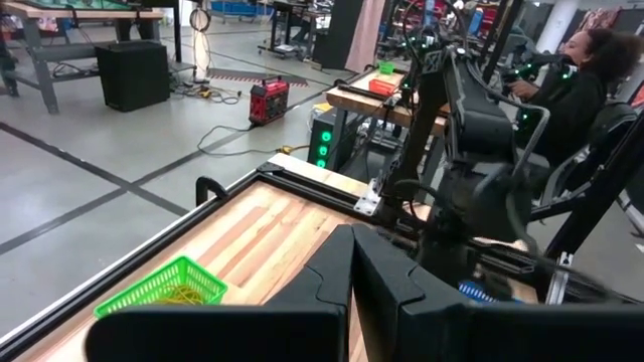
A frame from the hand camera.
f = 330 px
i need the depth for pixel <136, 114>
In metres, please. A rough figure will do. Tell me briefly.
The distance from the camera to pixel <136, 114> is 3.2 meters.

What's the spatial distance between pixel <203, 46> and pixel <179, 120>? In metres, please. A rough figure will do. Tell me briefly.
The vector from pixel <203, 46> to pixel <179, 120> has a length of 1.9 meters.

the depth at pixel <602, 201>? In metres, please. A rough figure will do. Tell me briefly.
Pixel <602, 201> sits 0.6 meters from the camera.

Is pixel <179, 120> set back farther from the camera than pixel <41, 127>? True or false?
true

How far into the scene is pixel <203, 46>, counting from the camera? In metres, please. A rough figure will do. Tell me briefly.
Seen from the camera, pixel <203, 46> lies at a depth of 4.6 meters.

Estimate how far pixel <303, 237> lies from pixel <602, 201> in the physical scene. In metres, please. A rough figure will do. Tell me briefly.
The distance of pixel <602, 201> from pixel <303, 237> is about 0.6 meters.

